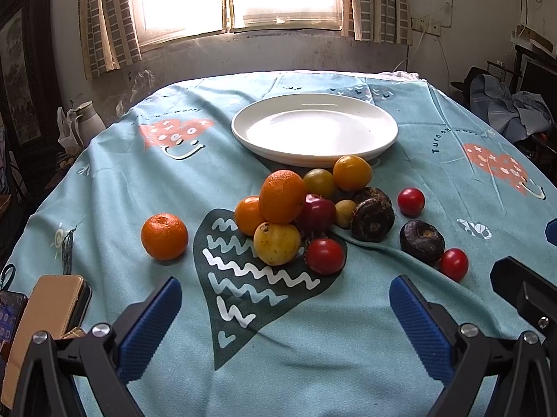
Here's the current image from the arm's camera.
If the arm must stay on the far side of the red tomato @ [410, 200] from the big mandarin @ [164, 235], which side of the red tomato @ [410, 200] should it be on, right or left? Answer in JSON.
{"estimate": "right"}
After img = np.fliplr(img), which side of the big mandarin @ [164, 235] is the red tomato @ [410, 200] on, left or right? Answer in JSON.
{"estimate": "left"}
